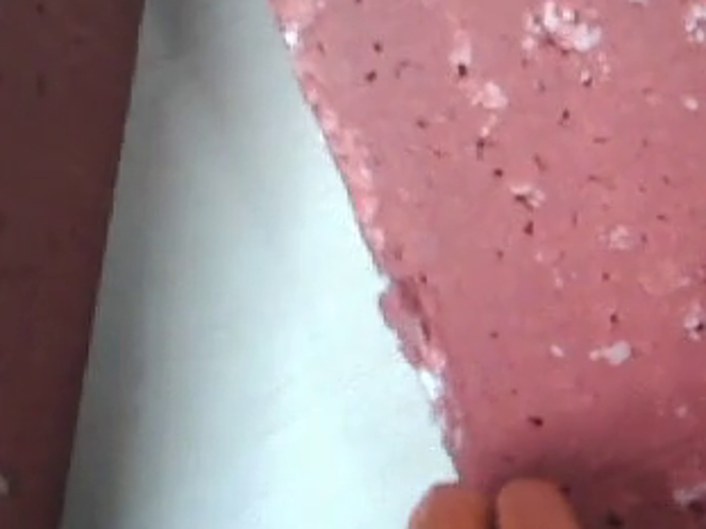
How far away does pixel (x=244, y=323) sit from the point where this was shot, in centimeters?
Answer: 18.1 cm.
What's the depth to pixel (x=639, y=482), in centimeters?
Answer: 11.5 cm.
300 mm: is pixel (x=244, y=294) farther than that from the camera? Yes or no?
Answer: No.
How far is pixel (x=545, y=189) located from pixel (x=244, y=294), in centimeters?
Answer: 7.3 cm.
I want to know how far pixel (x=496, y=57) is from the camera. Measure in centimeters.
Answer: 12.3 cm.
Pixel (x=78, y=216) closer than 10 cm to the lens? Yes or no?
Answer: No.
